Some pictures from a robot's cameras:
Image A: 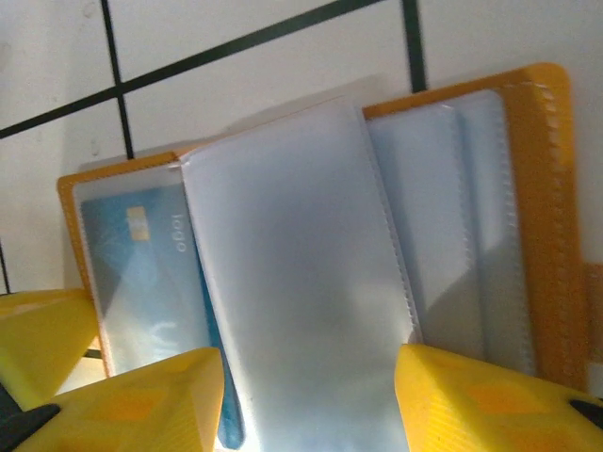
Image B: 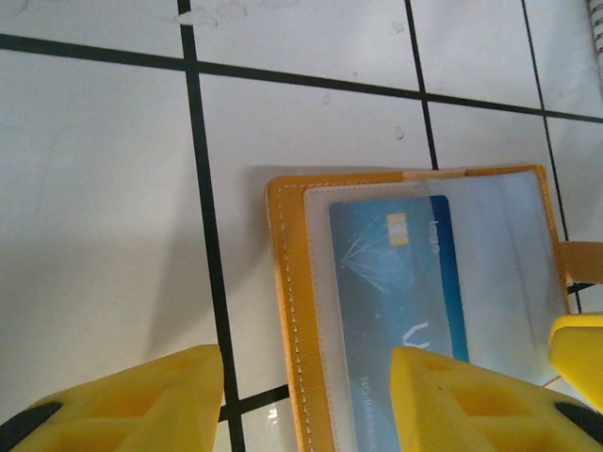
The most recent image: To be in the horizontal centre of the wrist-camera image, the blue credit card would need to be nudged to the left.
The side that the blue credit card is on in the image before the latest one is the left.
